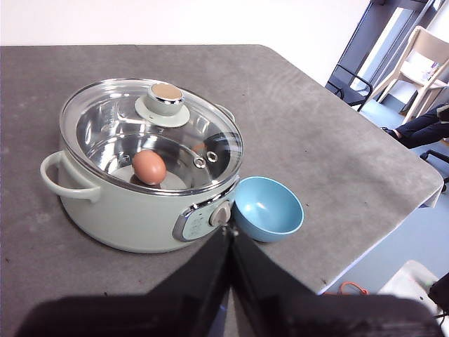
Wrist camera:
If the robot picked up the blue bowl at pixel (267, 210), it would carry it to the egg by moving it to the left in the frame.
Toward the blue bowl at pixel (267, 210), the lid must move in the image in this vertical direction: down.
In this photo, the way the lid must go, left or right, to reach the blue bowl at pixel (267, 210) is right.
